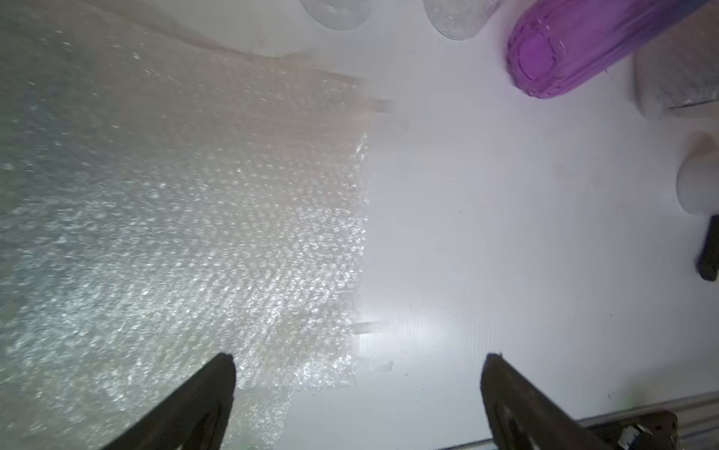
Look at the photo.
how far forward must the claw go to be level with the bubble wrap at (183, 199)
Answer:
approximately 15.5cm
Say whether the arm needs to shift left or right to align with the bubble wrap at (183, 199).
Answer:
left
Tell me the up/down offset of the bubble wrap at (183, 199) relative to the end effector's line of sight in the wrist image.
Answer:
0.2cm up
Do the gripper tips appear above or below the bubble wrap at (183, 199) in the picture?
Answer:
below
